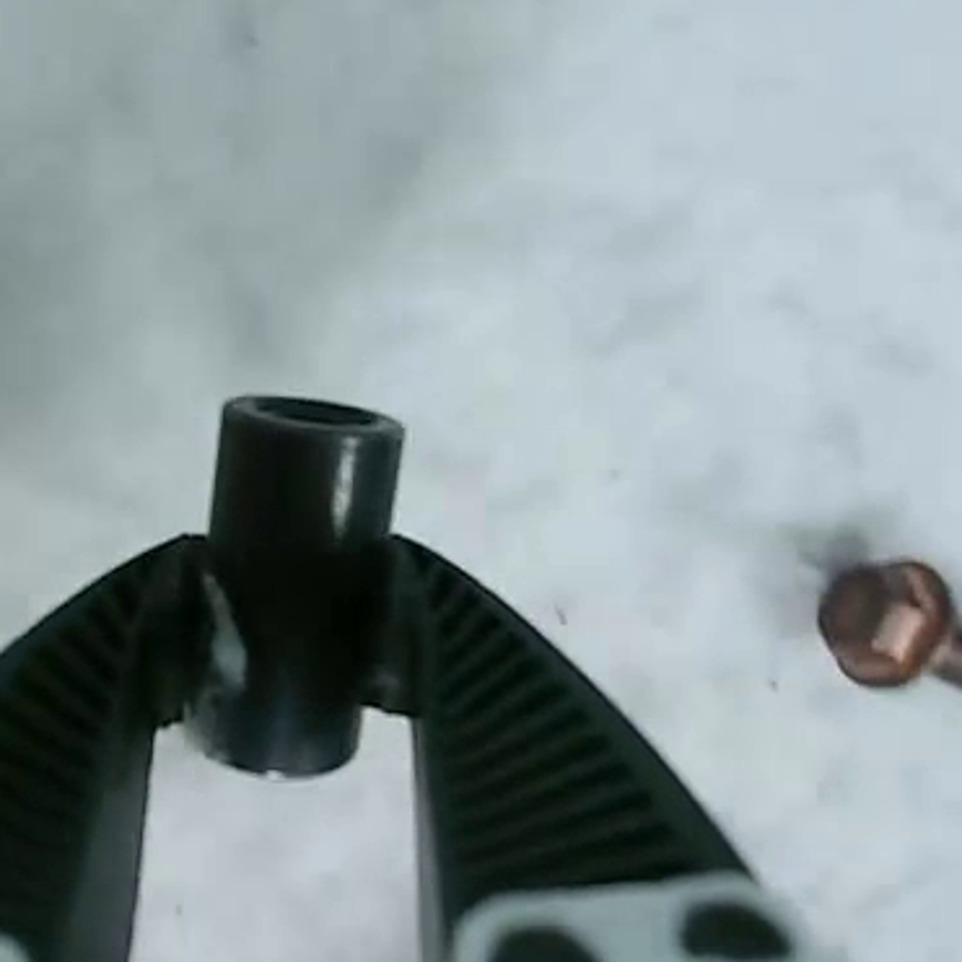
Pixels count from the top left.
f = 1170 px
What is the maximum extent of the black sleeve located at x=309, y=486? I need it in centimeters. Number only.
4.0

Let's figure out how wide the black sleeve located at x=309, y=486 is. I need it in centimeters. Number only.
1.9

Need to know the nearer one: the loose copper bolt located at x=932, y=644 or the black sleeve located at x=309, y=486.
black sleeve

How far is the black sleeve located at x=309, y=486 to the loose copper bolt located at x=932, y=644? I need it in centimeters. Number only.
9.4

